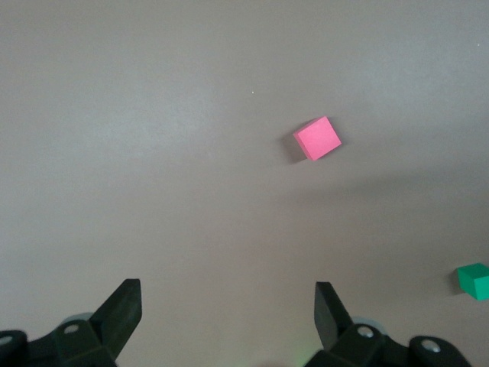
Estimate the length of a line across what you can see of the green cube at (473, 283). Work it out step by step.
True size ≈ 6.6 cm
Opposite edges: (473, 264), (473, 297)
Apparent size = 297 − 264 = 33 px
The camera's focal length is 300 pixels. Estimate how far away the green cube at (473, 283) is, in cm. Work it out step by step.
Depth = focal length × true size / apparent size = 300 × 6.6 / 33 = 60.0 cm
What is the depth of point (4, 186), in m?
0.629
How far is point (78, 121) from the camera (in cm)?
60.0
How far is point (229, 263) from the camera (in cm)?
64.8
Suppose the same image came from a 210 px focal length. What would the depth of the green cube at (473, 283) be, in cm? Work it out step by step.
Depth = focal length × true size / apparent size = 210 × 6.6 / 33 = 42.0 cm
